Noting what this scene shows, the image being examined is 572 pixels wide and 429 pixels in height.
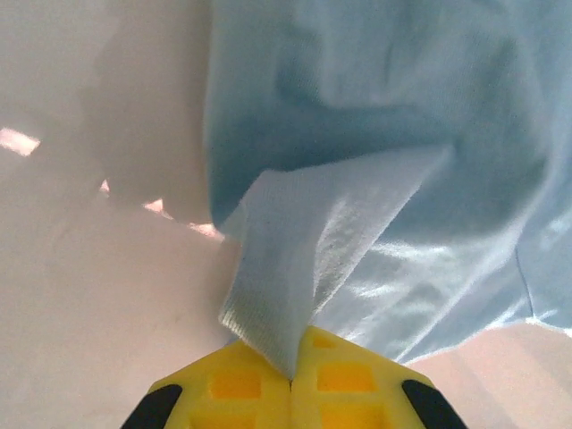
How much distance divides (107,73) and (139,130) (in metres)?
0.015

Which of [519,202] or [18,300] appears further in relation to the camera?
[519,202]

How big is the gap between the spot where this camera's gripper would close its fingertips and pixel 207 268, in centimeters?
4.0

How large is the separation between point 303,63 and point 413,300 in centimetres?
11.0

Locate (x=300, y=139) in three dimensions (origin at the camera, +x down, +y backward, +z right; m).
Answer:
(-0.022, -0.104, 0.004)

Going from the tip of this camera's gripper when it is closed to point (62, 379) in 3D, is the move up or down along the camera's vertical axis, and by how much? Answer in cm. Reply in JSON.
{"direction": "down", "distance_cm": 2.5}

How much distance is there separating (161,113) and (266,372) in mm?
67

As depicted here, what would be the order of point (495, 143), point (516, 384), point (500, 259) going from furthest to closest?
point (516, 384), point (500, 259), point (495, 143)

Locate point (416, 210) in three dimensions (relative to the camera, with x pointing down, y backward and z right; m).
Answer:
(-0.001, -0.128, 0.048)

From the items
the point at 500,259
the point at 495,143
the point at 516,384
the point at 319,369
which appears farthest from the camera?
the point at 516,384

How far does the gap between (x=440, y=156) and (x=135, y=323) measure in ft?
0.396

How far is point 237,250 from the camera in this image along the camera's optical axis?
0.385 ft

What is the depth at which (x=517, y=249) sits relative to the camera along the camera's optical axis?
160mm

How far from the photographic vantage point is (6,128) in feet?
0.270

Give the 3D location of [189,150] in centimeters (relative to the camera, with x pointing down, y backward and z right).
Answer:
(-1.7, -9.6, -2.6)

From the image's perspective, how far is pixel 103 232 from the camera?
0.102m

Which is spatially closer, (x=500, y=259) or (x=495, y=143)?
(x=495, y=143)

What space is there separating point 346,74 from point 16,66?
0.080 meters

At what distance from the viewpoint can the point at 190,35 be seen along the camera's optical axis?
0.270ft

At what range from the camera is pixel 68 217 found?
0.317ft

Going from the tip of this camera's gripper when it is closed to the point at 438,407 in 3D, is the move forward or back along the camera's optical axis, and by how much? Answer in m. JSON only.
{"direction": "back", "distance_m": 0.037}

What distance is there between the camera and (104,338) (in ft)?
0.398

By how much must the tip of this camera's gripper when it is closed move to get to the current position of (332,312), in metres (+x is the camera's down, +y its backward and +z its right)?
(0.004, -0.047, 0.017)

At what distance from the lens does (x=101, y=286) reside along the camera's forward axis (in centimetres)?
11.0

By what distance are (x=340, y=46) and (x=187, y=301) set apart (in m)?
0.095

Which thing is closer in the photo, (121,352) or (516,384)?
(121,352)

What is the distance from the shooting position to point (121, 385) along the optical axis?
135mm
